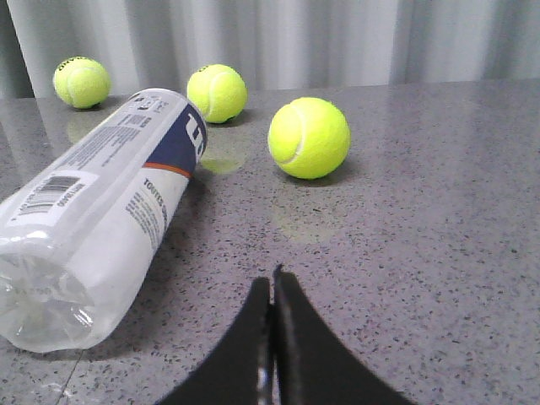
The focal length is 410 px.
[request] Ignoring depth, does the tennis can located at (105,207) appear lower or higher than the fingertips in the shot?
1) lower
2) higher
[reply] 2
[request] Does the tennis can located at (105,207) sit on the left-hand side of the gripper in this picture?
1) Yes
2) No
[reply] 1
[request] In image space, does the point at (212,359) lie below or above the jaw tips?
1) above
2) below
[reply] 2
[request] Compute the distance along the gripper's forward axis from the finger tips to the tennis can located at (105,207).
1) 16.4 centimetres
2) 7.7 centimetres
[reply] 2
